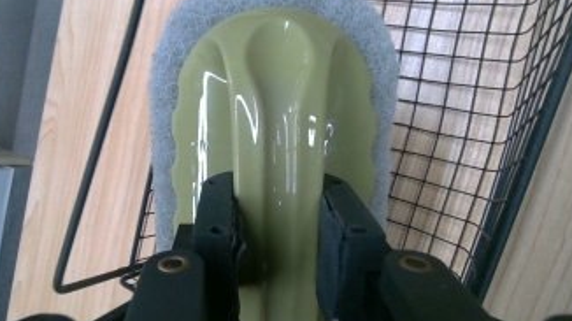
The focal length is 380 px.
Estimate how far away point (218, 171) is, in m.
0.103
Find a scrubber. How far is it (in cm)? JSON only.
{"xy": [276, 71], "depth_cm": 8.8}
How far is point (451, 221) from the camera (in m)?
0.194
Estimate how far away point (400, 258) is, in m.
0.074
